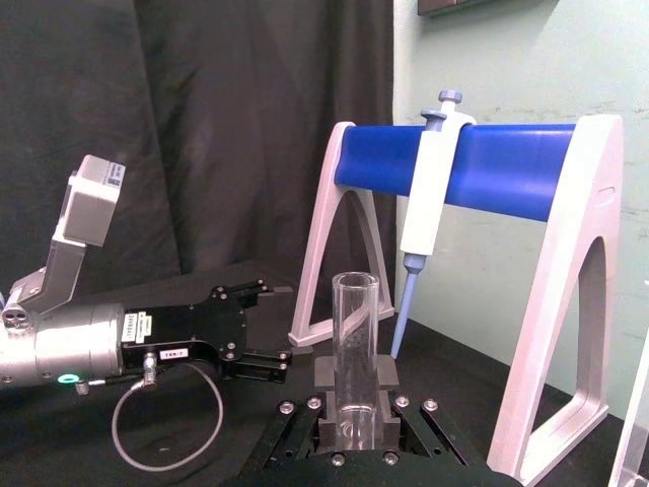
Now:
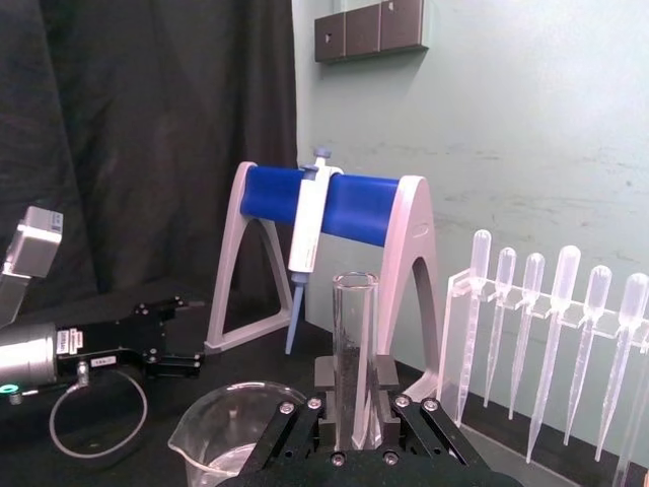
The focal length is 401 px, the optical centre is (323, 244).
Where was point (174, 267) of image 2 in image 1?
[258, 249]
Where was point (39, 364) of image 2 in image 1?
[101, 353]
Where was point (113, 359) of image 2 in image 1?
[184, 352]
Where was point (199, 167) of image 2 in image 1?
[285, 141]
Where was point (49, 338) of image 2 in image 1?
[113, 322]
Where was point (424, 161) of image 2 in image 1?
hidden
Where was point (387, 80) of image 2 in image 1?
[511, 28]
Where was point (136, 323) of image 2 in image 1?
[212, 309]
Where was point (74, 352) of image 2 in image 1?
[141, 341]
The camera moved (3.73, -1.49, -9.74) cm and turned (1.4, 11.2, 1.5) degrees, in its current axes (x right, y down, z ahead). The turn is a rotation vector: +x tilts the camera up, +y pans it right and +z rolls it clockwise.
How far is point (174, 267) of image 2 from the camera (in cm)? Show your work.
In image 1: (258, 249)
Lens distortion: small
Without the rotation = (258, 249) rotated by (-1.4, -11.2, -1.5) degrees = (174, 262)
Shift in y = 262 - 267 = -5 px, too small to triangulate
Estimated depth ≈ 87.6 cm
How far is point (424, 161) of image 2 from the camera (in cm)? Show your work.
In image 1: hidden, so can't triangulate
Estimated depth ≈ 79.1 cm
